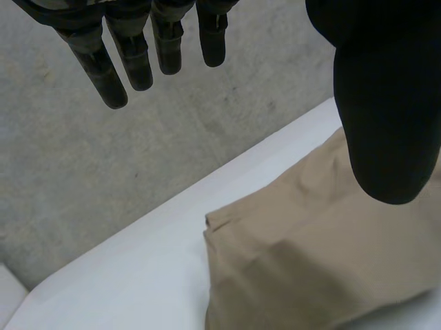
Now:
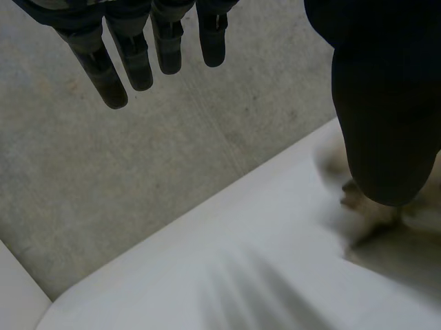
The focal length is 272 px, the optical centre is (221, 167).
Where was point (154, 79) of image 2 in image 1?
hidden
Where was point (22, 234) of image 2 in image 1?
out of view
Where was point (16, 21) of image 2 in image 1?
out of view
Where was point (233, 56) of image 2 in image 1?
out of view
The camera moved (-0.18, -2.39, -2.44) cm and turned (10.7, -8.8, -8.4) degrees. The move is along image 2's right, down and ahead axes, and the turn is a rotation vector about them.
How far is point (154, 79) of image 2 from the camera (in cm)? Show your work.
Same point in image 1: hidden, so can't triangulate
Depth by eye ≈ 66.7 cm
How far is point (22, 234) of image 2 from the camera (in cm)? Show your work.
Same point in image 1: out of view, so can't triangulate
Depth by eye ≈ 62.7 cm
